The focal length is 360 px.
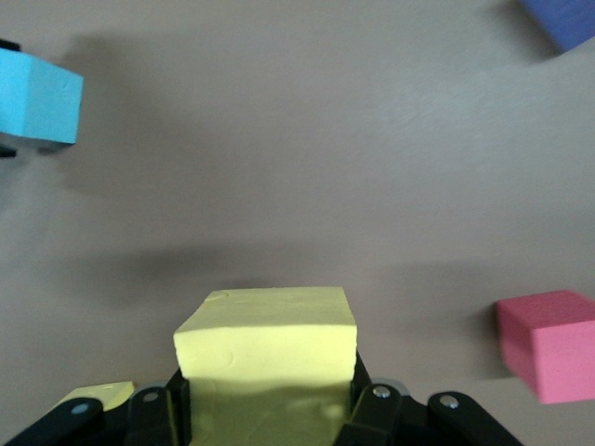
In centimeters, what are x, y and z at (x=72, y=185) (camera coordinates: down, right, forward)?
(-3.7, -21.6, 34.0)

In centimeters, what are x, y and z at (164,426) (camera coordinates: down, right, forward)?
(5.2, -3.5, 9.2)

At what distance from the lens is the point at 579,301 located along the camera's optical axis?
27.9 centimetres

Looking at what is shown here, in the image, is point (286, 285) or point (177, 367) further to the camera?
point (177, 367)

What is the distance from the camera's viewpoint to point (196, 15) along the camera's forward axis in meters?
0.307

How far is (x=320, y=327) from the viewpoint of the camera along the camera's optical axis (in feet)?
0.398

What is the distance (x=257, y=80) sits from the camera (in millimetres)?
309

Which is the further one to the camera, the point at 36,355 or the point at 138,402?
the point at 36,355

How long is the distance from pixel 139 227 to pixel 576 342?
36.6 cm

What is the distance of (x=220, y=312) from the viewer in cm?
14.3

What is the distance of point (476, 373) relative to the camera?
1.054ft

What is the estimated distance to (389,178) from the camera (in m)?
0.307

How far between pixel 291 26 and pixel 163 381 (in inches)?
13.89

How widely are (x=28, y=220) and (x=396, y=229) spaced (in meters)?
0.353

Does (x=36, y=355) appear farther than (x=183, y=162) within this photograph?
Yes

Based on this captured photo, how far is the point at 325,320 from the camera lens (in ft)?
0.418

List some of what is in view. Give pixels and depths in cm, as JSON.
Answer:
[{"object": "yellow cube", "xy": [267, 342], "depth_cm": 12.1}]

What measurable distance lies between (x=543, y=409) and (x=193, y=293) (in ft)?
1.098
